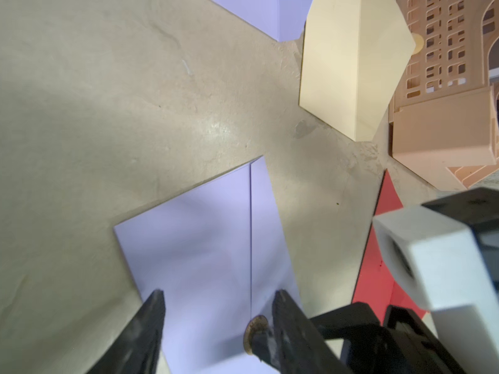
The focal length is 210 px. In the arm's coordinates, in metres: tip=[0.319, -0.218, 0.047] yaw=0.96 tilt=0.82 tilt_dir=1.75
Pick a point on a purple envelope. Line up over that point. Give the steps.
Purple envelope: pixel (278, 17)
Spot straight below the gripper: (188, 278)
Gap right in the picture ≈ 0.076 m
Gap up in the picture ≈ 0.183 m
Picture right, in the arm's axes = (cos(yaw), sin(yaw)) = (cos(0.96), sin(0.96)) = (0.574, 0.819)
Picture up, in the arm's axes = (-sin(yaw), cos(yaw)) = (-0.819, 0.574)
Move = gap right · picture right + gap up · picture up = 0.076 · (0.574, 0.819) + 0.183 · (-0.819, 0.574) = (-0.106, 0.167) m
New position = tip + move = (0.319, -0.218) + (-0.106, 0.167) = (0.213, -0.051) m
Length of the move = √((-0.106)² + 0.167²) = 0.198 m
Already lined up (within 0.02 m)? 0.198 ≥ 0.02, so no
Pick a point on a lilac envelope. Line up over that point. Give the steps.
Lilac envelope: pixel (205, 248)
Spot straight below the gripper: (188, 278)
Gap right in the picture ≈ 0.010 m
Gap up in the picture ≈ 0.015 m
Picture right, in the arm's axes = (cos(yaw), sin(yaw)) = (cos(0.96), sin(0.96)) = (0.574, 0.819)
Picture up, in the arm's axes = (-sin(yaw), cos(yaw)) = (-0.819, 0.574)
Move = gap right · picture right + gap up · picture up = 0.010 · (0.574, 0.819) + 0.015 · (-0.819, 0.574) = (-0.007, 0.017) m
New position = tip + move = (0.319, -0.218) + (-0.007, 0.017) = (0.312, -0.201) m
Length of the move = √((-0.007)² + 0.017²) = 0.018 m
Already lined up (within 0.02 m)? 0.018 < 0.02, so yes
